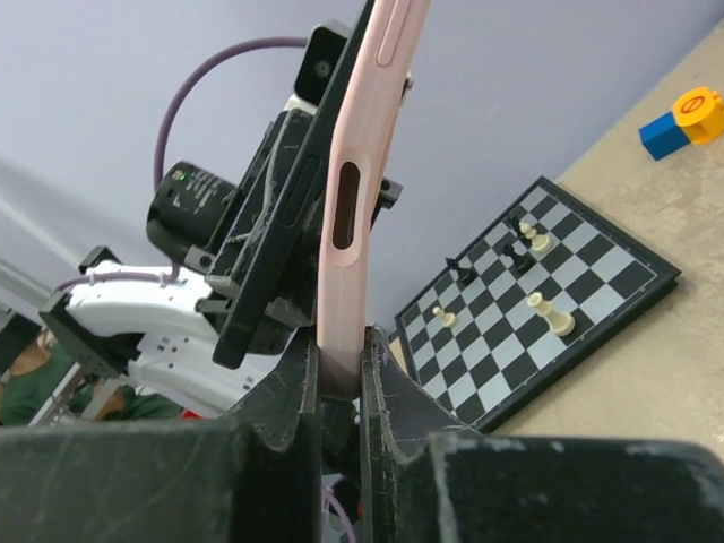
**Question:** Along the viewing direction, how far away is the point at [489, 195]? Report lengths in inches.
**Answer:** 30.9 inches

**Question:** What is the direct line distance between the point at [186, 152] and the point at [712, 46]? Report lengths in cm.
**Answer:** 75.6 centimeters

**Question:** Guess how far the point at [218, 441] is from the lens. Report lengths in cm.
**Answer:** 3.3 centimeters

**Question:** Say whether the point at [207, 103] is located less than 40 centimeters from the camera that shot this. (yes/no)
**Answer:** no

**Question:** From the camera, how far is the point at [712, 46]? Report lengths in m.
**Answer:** 0.639 meters

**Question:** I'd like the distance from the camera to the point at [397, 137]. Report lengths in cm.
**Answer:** 75.5 centimeters

